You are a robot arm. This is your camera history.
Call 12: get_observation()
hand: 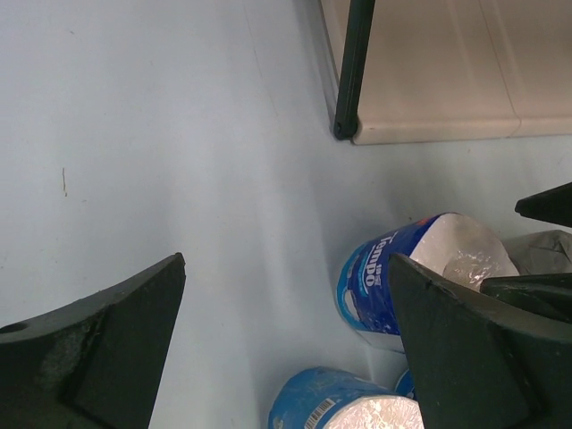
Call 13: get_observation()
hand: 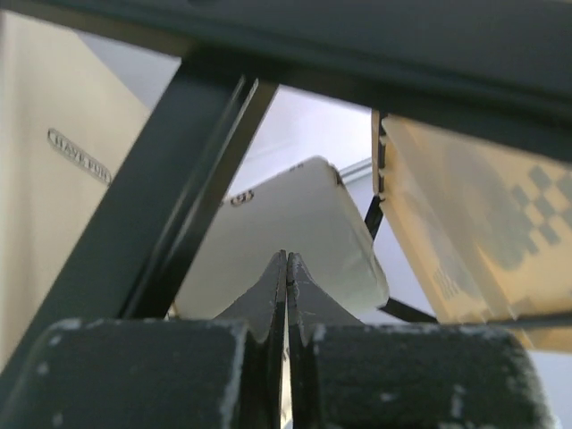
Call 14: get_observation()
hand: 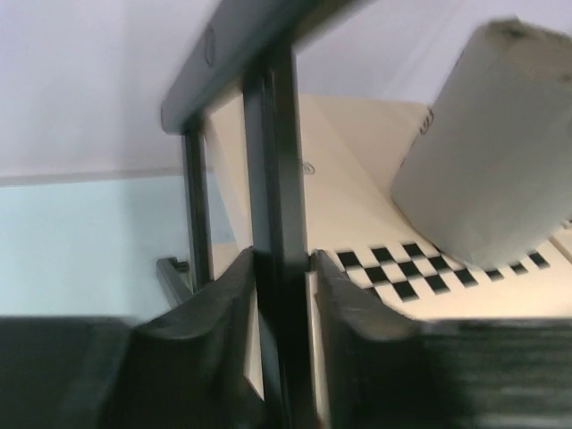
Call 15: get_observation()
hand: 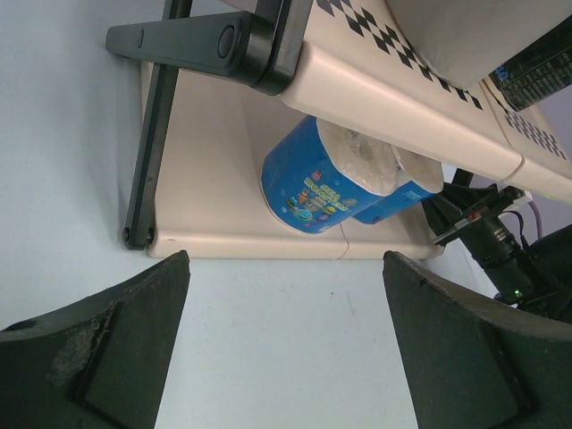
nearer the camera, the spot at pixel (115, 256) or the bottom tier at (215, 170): the spot at pixel (115, 256)
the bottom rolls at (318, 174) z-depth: 12.8 in
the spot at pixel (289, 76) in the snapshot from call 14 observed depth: 4.7 in
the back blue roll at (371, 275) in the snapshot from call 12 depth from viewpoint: 10.8 in
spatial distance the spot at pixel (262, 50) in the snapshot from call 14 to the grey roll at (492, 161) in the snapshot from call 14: 5.5 in
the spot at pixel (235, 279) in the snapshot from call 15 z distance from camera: 13.7 in
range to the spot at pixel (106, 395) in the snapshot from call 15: 3.3 in
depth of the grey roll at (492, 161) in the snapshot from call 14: 7.2 in
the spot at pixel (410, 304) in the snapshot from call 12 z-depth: 4.7 in
